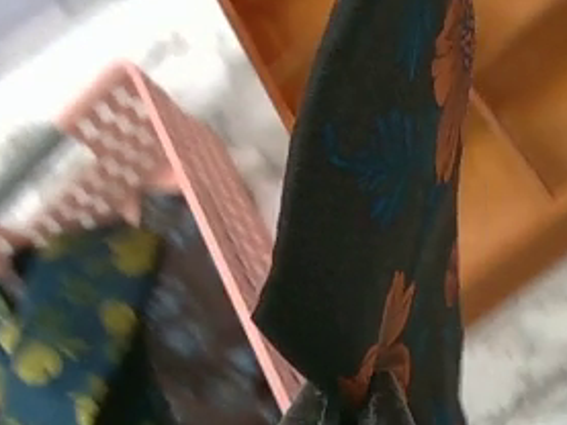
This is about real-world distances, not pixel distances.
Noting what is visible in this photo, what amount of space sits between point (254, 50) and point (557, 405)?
0.856 feet

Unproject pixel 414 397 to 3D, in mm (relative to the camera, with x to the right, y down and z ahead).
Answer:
(25, 36, 151)

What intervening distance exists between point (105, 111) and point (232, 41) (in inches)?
4.26

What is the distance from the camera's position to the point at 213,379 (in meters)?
0.438

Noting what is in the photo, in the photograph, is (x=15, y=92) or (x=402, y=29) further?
(x=15, y=92)

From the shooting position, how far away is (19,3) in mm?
689

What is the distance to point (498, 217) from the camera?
15.54 inches

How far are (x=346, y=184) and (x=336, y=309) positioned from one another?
18 mm

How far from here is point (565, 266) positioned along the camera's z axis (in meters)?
0.369

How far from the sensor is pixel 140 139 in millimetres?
517

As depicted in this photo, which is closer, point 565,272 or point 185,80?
point 565,272

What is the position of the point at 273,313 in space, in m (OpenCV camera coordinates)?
(-0.001, 0.014, 0.112)

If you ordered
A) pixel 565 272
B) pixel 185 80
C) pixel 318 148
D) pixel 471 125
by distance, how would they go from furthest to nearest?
1. pixel 185 80
2. pixel 471 125
3. pixel 565 272
4. pixel 318 148

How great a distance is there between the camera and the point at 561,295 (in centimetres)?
36.6

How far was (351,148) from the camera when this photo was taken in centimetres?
11.2

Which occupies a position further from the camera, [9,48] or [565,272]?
[9,48]

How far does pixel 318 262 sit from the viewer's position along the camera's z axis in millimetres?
112

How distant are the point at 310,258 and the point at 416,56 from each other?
0.119 feet

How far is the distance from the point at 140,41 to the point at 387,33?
52.3 cm

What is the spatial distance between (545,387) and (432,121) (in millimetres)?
262

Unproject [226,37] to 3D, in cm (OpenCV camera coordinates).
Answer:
(-3.7, -11.7, 56.2)

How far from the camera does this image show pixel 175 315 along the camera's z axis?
1.572 ft

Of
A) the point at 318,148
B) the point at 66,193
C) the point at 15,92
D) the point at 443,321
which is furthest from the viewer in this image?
the point at 15,92
